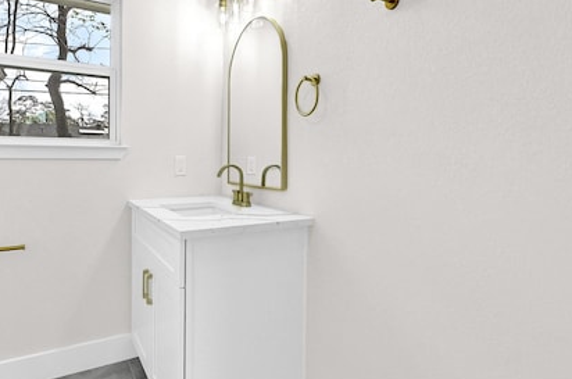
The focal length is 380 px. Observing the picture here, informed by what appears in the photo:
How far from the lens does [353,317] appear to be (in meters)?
1.38

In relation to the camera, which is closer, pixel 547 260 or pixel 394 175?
pixel 547 260

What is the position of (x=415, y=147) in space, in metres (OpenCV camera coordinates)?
(0.38, -0.13, 1.13)

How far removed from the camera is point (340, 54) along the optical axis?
1.38 metres

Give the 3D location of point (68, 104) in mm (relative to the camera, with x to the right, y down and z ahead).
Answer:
(-1153, -452, 1909)

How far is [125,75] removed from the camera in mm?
1947

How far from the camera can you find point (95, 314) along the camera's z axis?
2.01 meters

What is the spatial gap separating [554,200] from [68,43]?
7.12 ft

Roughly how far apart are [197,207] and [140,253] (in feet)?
1.21

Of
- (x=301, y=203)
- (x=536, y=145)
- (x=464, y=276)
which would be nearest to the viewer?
(x=536, y=145)

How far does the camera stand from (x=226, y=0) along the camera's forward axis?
2042 millimetres

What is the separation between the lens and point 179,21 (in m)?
2.08

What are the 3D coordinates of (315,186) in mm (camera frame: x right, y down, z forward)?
(115, -18, 1539)

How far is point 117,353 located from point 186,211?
2.82 ft

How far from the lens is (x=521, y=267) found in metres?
0.92

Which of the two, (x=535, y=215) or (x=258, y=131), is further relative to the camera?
(x=258, y=131)

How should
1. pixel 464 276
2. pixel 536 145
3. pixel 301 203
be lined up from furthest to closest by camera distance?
pixel 301 203 > pixel 464 276 > pixel 536 145

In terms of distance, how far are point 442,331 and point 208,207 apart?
1.30m

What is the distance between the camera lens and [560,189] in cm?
84

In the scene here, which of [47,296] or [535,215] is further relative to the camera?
[47,296]

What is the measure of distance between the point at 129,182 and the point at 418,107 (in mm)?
1552

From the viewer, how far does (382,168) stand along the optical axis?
1245mm

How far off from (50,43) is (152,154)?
0.76 m
